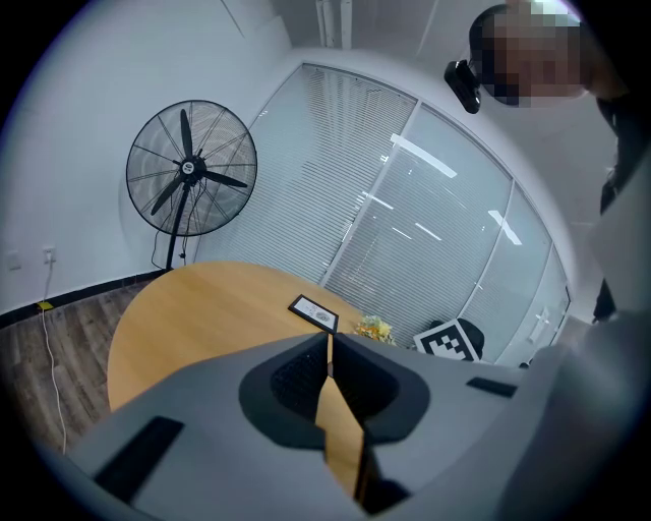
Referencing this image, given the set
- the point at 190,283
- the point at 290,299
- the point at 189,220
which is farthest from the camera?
the point at 189,220

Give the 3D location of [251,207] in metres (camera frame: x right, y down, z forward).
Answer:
(-0.544, -0.369, 1.008)

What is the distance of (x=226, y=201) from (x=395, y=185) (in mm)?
1085

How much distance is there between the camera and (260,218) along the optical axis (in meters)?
1.013

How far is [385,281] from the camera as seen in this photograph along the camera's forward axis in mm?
993

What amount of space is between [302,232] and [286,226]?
0.121m

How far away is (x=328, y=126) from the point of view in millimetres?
897

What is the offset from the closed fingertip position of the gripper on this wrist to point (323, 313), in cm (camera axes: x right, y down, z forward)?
(-2.3, 18.5, 52.3)

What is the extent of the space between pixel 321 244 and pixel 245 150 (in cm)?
75.3

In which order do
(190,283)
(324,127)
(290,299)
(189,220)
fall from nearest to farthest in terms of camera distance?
(190,283) < (290,299) < (189,220) < (324,127)

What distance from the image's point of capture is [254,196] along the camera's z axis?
39.27 inches

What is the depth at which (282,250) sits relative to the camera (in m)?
1.030

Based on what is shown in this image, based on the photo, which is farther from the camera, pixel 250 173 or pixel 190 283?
pixel 250 173

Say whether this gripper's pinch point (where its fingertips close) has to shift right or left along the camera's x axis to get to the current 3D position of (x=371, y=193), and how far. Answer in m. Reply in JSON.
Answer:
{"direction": "right", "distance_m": 0.279}

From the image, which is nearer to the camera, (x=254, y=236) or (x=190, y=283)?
(x=190, y=283)

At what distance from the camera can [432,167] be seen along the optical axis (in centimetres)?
86.9

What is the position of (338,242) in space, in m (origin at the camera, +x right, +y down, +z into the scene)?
(0.069, -0.103, 0.995)

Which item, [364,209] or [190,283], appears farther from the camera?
[364,209]

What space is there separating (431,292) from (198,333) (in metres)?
1.258

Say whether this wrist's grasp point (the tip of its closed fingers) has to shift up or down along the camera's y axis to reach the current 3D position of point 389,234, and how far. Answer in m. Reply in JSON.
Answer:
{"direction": "up", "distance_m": 0.209}

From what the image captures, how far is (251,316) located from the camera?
0.408 meters

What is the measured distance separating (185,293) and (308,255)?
2.463 feet

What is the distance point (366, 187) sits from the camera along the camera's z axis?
936 mm

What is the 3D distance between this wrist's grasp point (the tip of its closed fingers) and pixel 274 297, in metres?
0.521

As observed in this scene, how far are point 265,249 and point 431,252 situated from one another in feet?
3.796

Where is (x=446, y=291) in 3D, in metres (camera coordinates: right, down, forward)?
(0.877, 0.246, 0.960)

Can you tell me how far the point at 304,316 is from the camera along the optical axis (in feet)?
1.784
